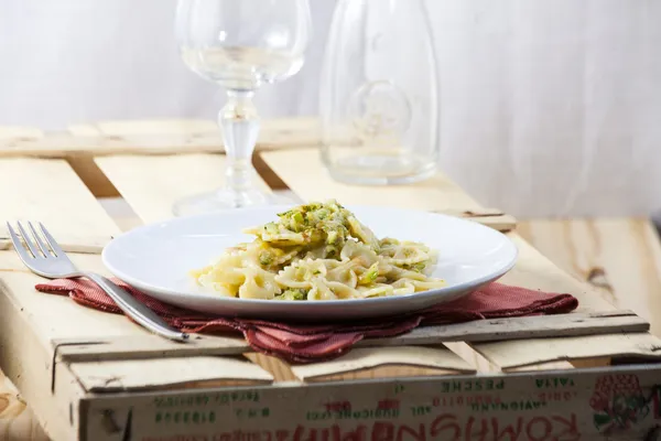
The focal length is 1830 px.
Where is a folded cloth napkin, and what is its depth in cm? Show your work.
Location: (326, 336)
Endpoints: (40, 288), (577, 305)
Span in pixels = √((577 − 40)² + (305 − 288)²) = 537 px
Physical span ≈ 32.2 cm
Distance = focal length × physical span ÷ span in pixels = 1830 × 32.2 ÷ 537 = 109.7 cm
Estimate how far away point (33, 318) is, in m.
1.120
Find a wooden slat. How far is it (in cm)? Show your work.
Location: (412, 337)
Endpoints: (60, 351), (646, 324)
Span in pixels = √((646 − 60)² + (351 − 324)²) = 587 px
Physical span ≈ 35.2 cm
Distance = focal length × physical span ÷ span in pixels = 1830 × 35.2 ÷ 587 = 109.7 cm
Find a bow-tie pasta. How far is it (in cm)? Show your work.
Location: (320, 260)
Endpoints: (192, 271), (434, 258)
Span in pixels = √((434 − 192)² + (271 − 258)²) = 242 px
Physical span ≈ 15.2 cm
Distance = focal length × physical span ÷ span in pixels = 1830 × 15.2 ÷ 242 = 114.9 cm
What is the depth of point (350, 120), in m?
1.593
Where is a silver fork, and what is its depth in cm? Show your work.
Location: (68, 270)
Endpoints: (7, 228), (187, 339)
Span in pixels = √((187 − 7)² + (339 − 228)²) = 211 px
Physical span ≈ 14.0 cm
Distance = focal length × physical span ÷ span in pixels = 1830 × 14.0 ÷ 211 = 121.4 cm
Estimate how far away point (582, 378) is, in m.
1.060
